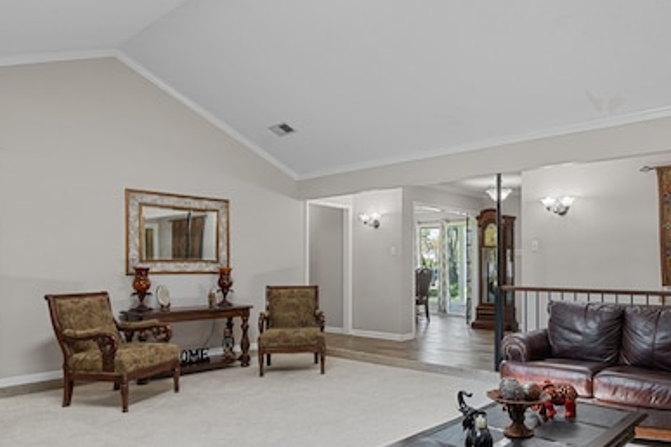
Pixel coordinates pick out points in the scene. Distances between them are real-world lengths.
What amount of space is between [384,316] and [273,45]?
4.33 meters

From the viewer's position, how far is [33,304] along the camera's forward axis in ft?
17.3

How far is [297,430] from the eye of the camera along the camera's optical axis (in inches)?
143

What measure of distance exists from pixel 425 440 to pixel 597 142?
135 inches

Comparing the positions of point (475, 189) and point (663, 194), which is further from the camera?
point (475, 189)

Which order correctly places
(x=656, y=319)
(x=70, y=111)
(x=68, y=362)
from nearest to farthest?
(x=656, y=319)
(x=68, y=362)
(x=70, y=111)

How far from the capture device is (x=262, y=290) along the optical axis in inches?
273

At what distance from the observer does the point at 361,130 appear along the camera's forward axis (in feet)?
19.3

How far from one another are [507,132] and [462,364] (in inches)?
99.4

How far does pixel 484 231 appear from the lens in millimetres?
9057

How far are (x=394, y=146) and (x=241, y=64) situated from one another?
5.97ft

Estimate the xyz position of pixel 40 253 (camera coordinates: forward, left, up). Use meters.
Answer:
(5.34, 2.77, -0.32)

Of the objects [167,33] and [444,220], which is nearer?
[167,33]

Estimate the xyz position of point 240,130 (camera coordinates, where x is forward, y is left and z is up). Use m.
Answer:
(6.72, 1.14, 1.12)

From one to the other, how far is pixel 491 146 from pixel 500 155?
0.15 m

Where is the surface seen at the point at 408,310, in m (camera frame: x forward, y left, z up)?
(7.62, -1.12, -1.33)

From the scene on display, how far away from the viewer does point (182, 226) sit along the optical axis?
6.30 meters

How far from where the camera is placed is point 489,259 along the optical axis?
899 cm

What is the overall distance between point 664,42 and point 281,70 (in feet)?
11.1

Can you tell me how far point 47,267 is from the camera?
5371 mm

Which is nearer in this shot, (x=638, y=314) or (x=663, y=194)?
(x=638, y=314)

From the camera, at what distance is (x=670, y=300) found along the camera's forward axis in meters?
5.29

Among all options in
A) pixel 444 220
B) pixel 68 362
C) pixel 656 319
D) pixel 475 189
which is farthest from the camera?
pixel 444 220
